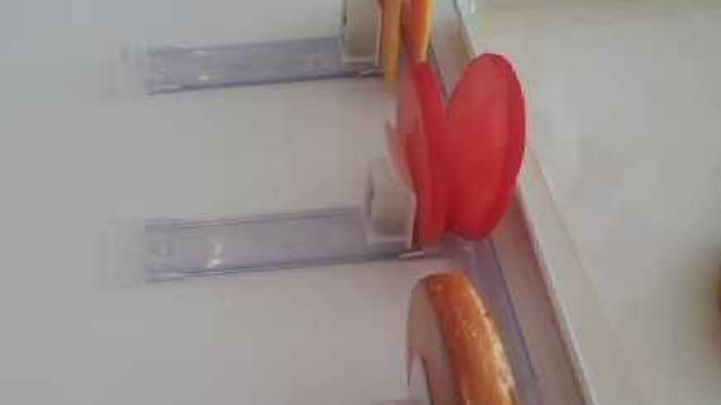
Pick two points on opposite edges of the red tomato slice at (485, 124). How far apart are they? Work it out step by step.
Actual size ≈ 8.1 cm
Edges: (485, 55), (485, 237)
Size in pixels = 237 - 55 = 182 px
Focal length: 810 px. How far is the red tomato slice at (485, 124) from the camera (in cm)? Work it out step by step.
Depth = focal length · actual size / size in pixels = 810 · 8.1 / 182 = 36.0 cm
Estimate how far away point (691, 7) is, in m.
0.508
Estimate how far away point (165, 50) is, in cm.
49.6
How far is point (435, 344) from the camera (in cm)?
27.1
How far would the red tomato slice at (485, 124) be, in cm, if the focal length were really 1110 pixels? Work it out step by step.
Depth = focal length · actual size / size in pixels = 1110 · 8.1 / 182 = 49.4 cm
